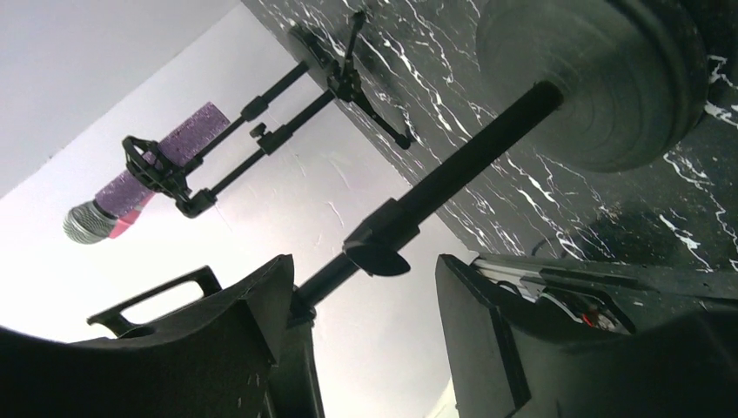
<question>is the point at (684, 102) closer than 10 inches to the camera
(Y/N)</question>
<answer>Y.</answer>
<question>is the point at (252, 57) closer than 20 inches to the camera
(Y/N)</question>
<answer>N.</answer>
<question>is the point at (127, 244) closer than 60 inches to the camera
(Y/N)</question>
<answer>Y.</answer>
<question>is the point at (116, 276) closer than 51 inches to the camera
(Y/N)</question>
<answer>Y.</answer>
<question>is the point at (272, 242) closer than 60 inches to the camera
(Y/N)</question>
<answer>Y.</answer>
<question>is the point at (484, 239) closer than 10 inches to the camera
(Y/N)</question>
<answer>N.</answer>
